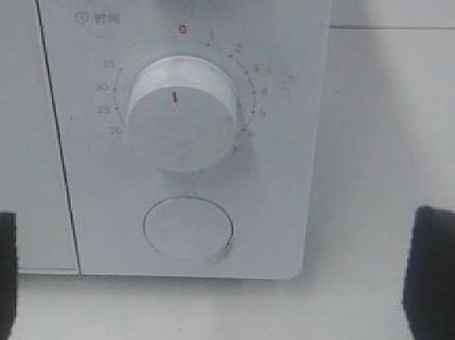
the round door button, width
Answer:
approximately 3.5 centimetres
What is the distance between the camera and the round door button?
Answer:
approximately 26.2 centimetres
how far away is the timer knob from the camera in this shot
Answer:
approximately 21.6 centimetres
